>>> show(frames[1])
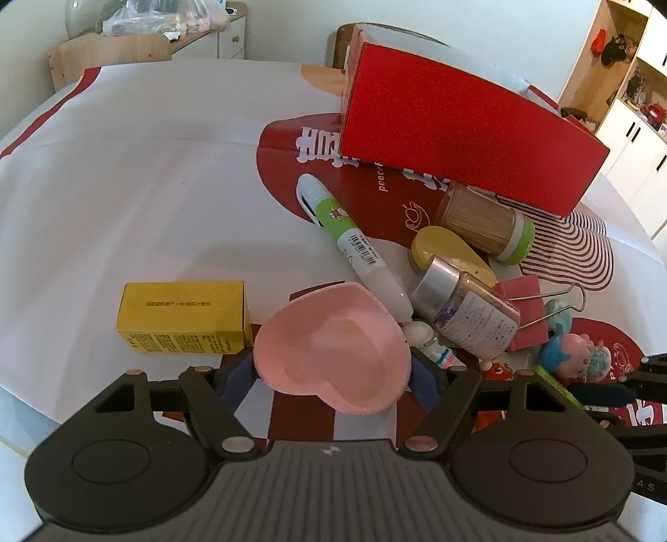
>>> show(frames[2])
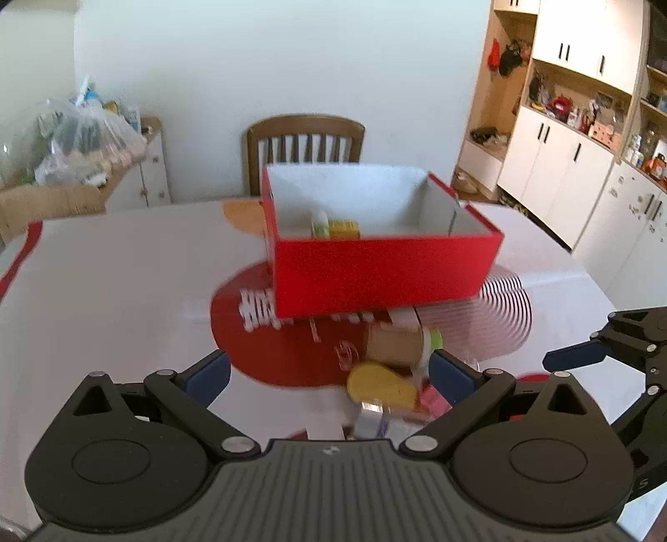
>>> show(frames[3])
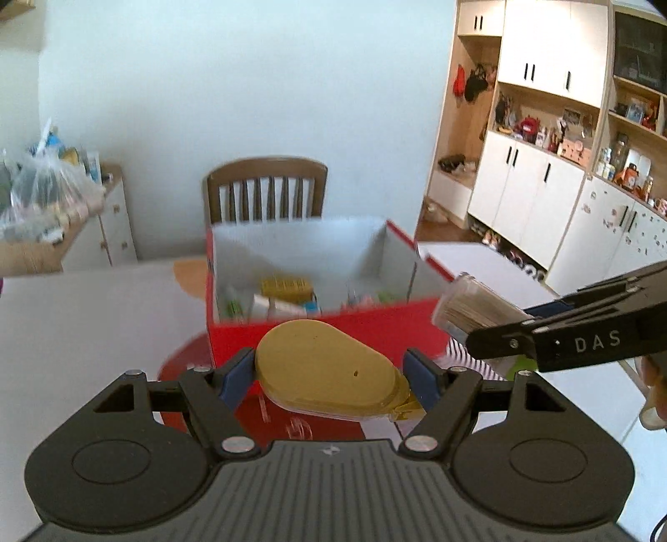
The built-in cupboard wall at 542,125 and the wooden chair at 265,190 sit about 2.379 m from each other.
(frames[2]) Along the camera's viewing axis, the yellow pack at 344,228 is 0.454 m out.
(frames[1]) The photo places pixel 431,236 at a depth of 0.215 m.
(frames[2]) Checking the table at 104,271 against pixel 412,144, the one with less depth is the table at 104,271.
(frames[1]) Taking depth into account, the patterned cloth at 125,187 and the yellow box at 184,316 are 0.168 m apart.
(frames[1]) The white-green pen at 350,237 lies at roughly 0.192 m from the camera.
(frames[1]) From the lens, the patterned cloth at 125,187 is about 0.222 m away.
